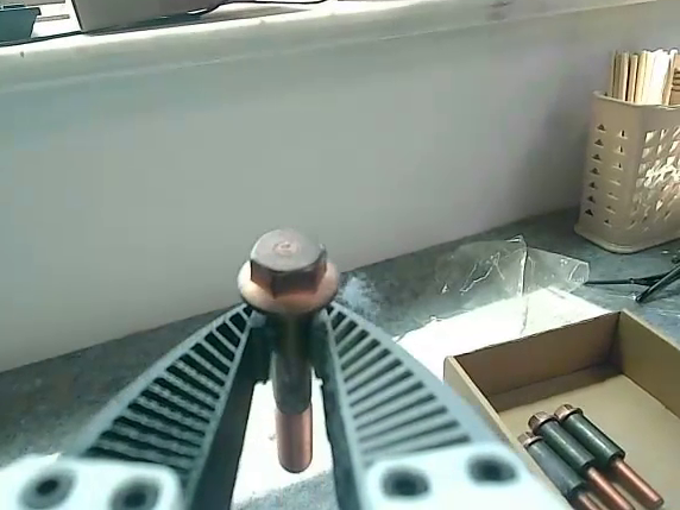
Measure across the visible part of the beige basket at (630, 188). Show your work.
True size ≈ 15.3 cm
Edges: (624, 252), (645, 106)
Size in the image = √((645 - 624)² + (252 - 106)²) = 148 px
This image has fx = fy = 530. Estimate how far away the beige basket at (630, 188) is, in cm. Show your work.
Distance = focal length × true size / size in the image = 530 × 15.3 / 148 = 54.8 cm
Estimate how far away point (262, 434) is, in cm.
38.7
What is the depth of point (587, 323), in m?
0.398
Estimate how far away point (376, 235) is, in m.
0.578
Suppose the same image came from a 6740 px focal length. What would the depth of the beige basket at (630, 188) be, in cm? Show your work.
Distance = focal length × true size / size in the image = 6740 × 15.3 / 148 = 696.8 cm
